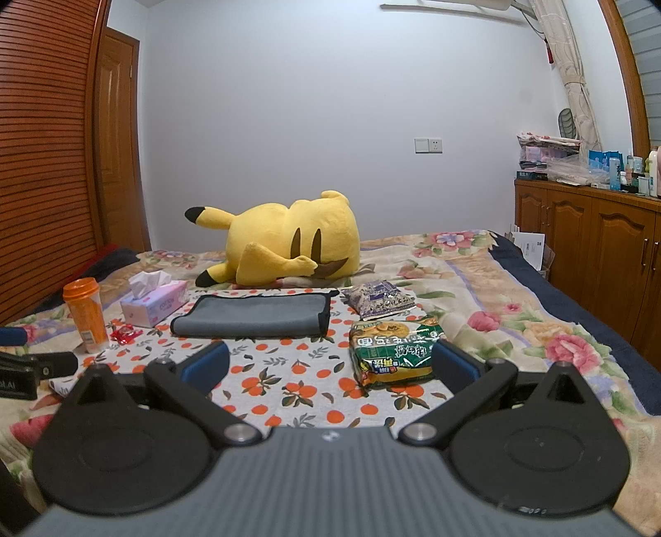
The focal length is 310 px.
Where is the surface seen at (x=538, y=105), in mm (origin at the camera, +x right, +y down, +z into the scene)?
(1397, -1131, 1490)

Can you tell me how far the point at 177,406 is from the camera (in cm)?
6.4

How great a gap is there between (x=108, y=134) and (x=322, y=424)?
6.998 ft

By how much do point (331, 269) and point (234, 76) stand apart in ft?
5.44

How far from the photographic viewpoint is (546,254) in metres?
1.38

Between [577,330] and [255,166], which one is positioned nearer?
[577,330]

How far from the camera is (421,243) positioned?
1.09 metres

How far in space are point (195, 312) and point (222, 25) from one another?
207.7 centimetres

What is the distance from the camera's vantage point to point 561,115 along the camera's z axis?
141.9cm

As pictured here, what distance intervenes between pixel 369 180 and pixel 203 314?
1.45 m

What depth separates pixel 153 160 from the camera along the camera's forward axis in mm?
1850

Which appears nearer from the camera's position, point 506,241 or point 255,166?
point 506,241

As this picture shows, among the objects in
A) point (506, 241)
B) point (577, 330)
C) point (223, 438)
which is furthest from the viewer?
point (506, 241)

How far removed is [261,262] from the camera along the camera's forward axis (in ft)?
2.48

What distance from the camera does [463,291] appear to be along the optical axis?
0.69 meters

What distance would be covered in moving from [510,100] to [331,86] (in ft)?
3.87

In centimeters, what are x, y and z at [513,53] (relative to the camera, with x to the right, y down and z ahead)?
(124.1, -149.8, 140.1)

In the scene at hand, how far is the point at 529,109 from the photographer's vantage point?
1.51 metres

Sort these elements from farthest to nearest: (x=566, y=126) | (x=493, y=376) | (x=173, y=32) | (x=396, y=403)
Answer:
(x=173, y=32), (x=566, y=126), (x=396, y=403), (x=493, y=376)

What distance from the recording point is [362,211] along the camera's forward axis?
1859mm

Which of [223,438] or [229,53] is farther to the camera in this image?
[229,53]

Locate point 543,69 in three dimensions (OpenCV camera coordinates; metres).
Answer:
(1.486, -1.425, 1.389)

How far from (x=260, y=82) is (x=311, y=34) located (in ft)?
1.53
